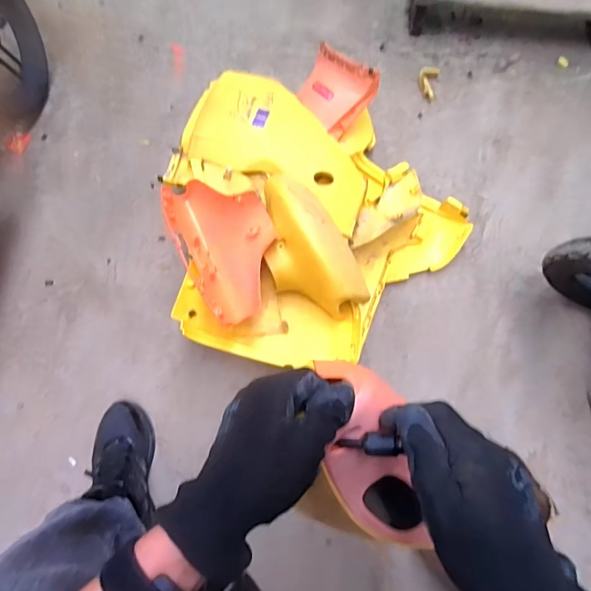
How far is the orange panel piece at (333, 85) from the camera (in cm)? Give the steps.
Endpoints: (373, 68), (336, 139)
Real size ≈ 19.9 cm
Apparent size = √((373 - 336)² + (139 - 68)²) = 80 px
Focal length ≈ 400 px
Depth = focal length · real size / apparent size = 400 · 19.9 / 80 = 99.5 cm
